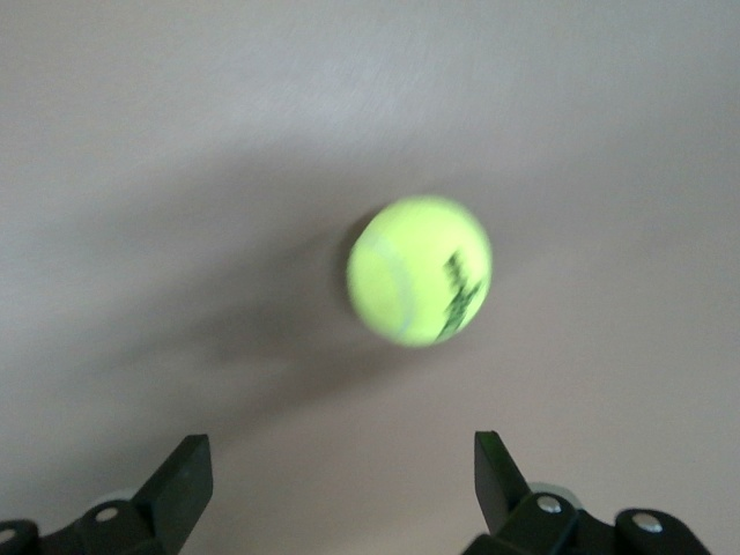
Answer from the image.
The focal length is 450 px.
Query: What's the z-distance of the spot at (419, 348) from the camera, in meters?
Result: It's 0.269 m away.
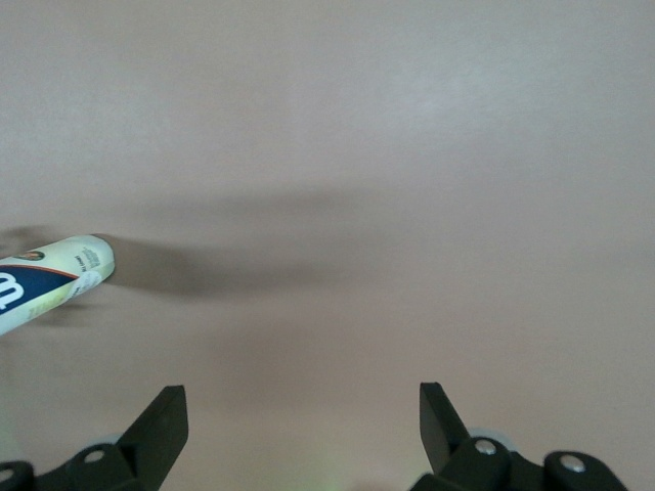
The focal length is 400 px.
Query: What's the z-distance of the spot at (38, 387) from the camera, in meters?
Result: It's 0.634 m away.
